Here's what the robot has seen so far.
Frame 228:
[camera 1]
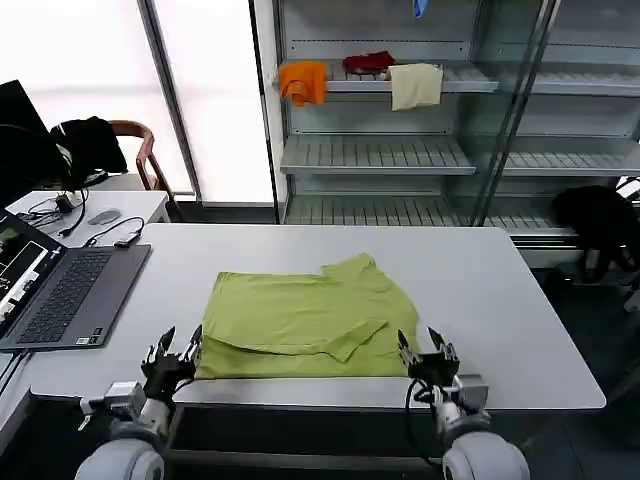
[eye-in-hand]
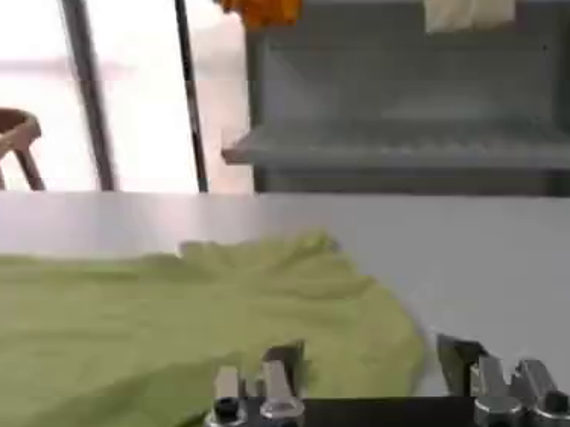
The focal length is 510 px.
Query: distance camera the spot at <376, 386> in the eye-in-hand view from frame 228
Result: Approximately 0.306 m.
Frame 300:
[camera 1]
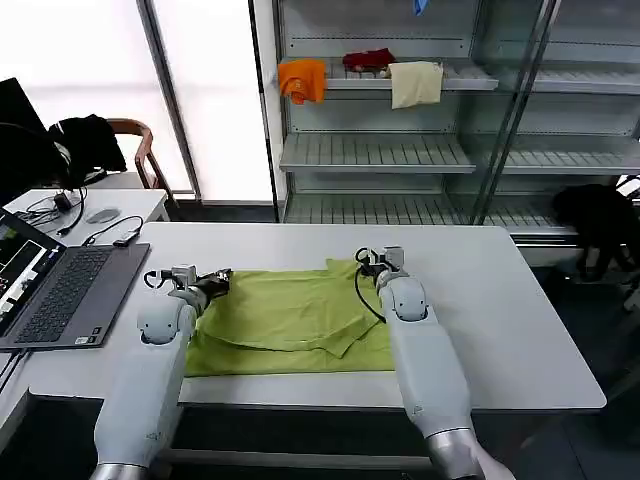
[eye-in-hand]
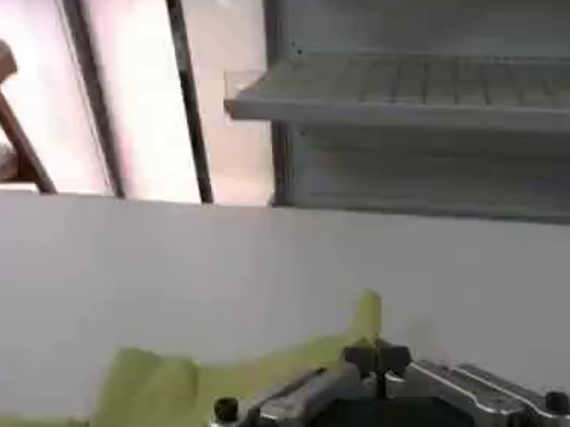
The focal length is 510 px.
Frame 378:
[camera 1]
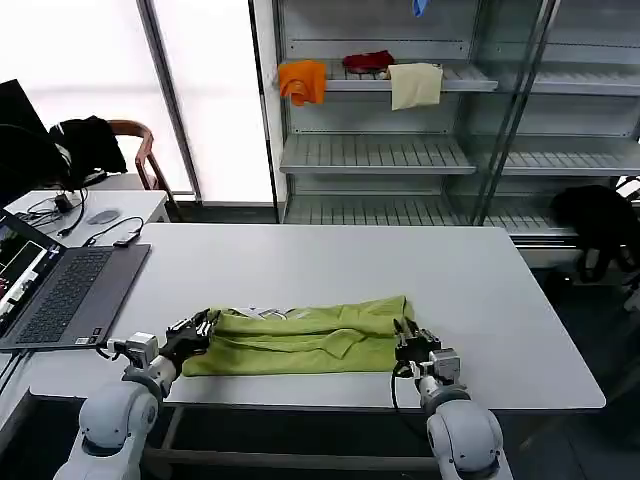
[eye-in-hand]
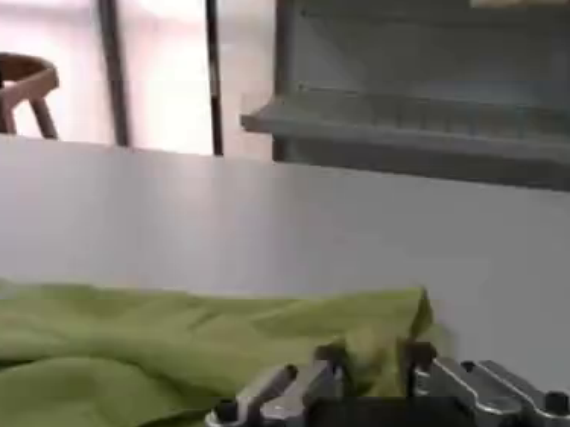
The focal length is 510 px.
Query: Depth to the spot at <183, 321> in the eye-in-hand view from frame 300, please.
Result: Looks like 0.285 m.
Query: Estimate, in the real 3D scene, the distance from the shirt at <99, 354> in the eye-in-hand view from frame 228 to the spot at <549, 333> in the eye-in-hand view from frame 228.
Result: Roughly 0.326 m in a straight line.
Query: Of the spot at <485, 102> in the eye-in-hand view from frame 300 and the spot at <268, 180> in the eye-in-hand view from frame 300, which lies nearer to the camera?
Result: Looks like the spot at <485, 102> in the eye-in-hand view from frame 300.
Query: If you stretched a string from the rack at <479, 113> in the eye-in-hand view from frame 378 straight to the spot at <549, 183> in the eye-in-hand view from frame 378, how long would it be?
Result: Approximately 0.320 m.
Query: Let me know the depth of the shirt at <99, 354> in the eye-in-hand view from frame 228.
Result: It's about 0.369 m away.
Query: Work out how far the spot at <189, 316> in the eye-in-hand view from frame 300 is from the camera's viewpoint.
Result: Approximately 0.289 m.
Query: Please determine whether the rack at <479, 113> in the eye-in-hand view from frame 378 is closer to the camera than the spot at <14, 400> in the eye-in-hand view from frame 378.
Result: No.
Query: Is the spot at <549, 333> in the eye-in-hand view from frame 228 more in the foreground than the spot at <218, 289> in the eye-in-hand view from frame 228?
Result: Yes.
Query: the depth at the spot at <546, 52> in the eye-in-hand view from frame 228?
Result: Approximately 1.361 m.
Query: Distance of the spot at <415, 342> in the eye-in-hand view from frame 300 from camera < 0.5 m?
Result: Yes.
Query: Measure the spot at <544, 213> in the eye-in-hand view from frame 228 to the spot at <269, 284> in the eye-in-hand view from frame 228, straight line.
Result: It comes to 0.357 m.
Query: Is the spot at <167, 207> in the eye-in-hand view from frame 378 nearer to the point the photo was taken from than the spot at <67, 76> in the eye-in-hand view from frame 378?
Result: Yes.
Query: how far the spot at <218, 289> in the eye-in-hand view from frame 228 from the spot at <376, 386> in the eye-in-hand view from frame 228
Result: I'd say 0.190 m.
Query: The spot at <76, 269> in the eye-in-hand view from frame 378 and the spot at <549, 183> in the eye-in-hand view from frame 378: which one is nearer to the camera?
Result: The nearer one is the spot at <76, 269> in the eye-in-hand view from frame 378.
